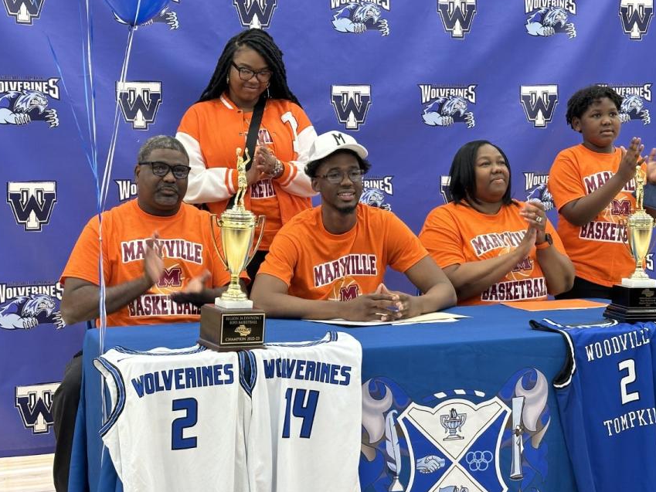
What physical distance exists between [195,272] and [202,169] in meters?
0.58

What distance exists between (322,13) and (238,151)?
187 cm

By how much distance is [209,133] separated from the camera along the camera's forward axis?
3.50 m

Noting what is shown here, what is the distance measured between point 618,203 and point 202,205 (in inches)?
72.3

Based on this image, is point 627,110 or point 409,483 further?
point 627,110

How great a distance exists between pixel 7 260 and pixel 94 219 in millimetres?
947

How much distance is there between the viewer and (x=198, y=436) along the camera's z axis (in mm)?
2076

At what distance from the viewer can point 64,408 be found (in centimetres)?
287

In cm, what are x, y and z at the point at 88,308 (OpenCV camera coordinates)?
(-80, 21, 286)

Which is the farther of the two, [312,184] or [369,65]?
[369,65]

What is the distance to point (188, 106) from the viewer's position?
12.9 ft

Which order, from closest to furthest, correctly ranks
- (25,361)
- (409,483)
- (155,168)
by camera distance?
(409,483) → (155,168) → (25,361)

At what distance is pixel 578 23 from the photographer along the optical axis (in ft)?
14.3

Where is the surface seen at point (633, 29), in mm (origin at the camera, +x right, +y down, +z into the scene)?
(1577, -1115, 4406)

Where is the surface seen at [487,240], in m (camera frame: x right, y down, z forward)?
(0.63, -0.02, 3.40)

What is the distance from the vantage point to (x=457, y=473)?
2377 millimetres

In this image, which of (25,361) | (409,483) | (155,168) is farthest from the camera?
(25,361)

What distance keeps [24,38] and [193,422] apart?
2275 millimetres

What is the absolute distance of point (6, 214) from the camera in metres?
3.69

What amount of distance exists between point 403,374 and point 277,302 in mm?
682

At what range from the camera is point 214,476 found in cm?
208

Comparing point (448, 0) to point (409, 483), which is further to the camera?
point (448, 0)

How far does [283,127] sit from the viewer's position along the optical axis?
11.7ft
